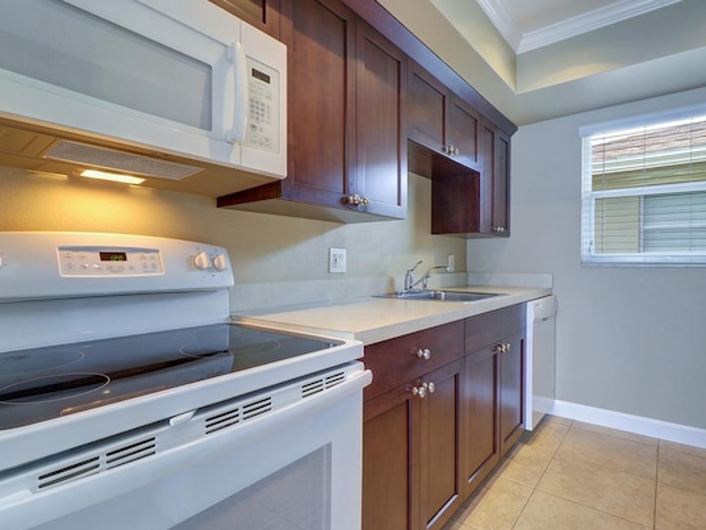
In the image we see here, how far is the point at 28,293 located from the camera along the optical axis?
2.80 ft

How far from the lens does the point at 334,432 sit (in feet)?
2.92

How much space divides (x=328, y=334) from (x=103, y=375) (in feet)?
1.76

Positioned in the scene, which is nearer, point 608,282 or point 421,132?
point 421,132

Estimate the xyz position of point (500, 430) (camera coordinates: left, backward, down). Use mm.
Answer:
(-744, -1943, 840)

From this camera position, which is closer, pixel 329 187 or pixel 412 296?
pixel 329 187

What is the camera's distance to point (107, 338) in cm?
101

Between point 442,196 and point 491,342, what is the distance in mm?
1176

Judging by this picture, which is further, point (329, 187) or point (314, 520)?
point (329, 187)

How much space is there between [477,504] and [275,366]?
1.54 metres

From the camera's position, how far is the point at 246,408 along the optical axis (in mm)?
690

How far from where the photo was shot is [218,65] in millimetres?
974

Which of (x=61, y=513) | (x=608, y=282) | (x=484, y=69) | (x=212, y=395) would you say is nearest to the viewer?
(x=61, y=513)

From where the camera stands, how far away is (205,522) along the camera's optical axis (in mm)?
640

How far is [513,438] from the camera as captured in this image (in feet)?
6.95

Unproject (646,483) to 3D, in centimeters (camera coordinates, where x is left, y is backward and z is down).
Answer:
(-149, -197, 111)

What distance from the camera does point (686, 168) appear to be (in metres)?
2.46

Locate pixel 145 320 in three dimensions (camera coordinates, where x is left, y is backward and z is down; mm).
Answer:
(597, -1086, 159)

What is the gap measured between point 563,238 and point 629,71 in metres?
1.09

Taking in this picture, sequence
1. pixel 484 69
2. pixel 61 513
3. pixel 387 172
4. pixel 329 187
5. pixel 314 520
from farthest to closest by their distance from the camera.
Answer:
pixel 484 69 → pixel 387 172 → pixel 329 187 → pixel 314 520 → pixel 61 513

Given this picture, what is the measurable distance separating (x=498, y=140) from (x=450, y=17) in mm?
1149

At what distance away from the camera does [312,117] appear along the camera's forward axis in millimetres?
1276

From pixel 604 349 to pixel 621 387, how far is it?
0.26m
